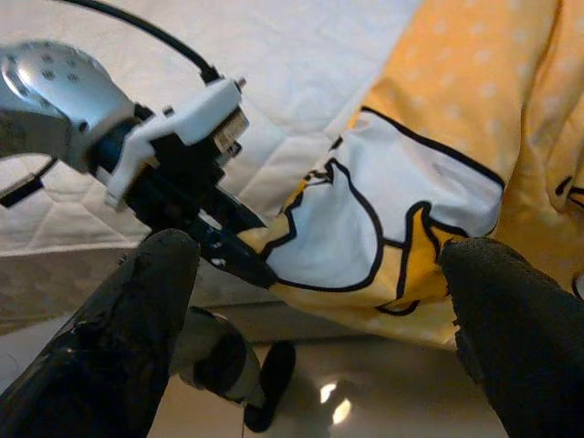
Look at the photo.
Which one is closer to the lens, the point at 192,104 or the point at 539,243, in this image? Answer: point at 192,104
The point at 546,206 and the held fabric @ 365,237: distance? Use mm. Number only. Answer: 141
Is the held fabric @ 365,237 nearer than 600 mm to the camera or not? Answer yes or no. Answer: yes
